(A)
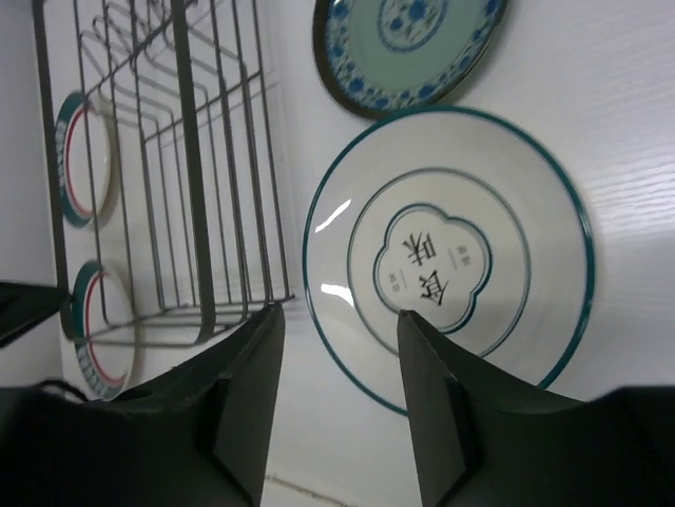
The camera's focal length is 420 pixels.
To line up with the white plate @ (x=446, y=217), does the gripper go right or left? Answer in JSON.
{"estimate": "right"}

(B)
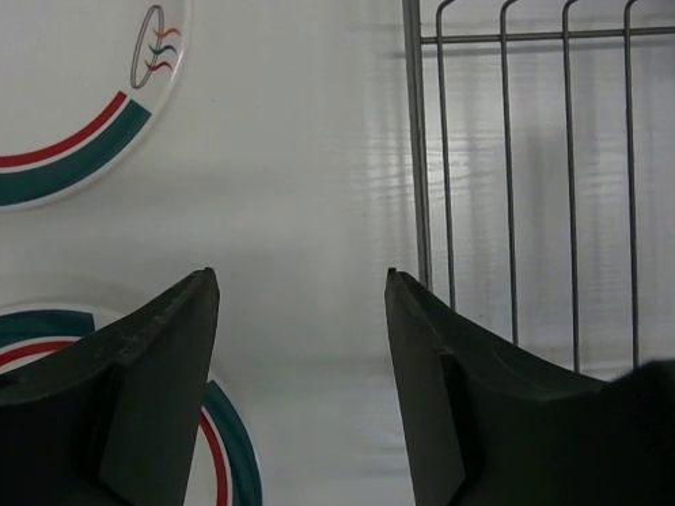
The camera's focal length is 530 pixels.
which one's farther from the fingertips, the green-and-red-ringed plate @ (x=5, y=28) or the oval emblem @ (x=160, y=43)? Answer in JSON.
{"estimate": "green-and-red-ringed plate"}

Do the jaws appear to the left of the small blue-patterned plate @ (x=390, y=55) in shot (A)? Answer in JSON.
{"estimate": true}

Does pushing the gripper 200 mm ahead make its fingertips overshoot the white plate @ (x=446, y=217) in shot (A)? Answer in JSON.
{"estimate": true}

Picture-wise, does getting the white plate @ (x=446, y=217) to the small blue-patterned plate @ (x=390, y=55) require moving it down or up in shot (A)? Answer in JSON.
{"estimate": "up"}

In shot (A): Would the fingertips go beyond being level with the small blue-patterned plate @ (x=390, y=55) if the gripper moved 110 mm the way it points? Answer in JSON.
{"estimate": false}

